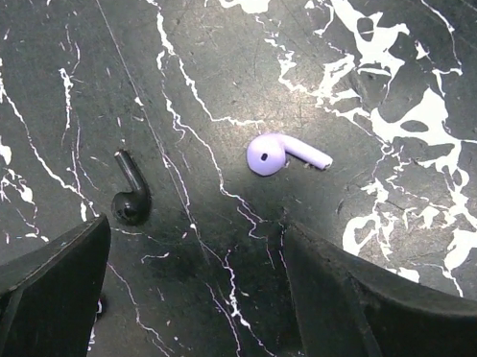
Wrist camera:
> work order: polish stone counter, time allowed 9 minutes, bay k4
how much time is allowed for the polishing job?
the time allowed is 9 minutes.
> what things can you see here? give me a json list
["lavender earbud-like piece", "black earbud-like piece", "marble-patterned surface", "dark gripper fingers"]
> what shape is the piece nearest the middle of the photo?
it has a rounded head with a short straight stem sticking out of it.
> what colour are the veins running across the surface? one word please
white
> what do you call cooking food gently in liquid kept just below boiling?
simmering
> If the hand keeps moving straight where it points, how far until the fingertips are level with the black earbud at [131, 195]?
1.5 cm
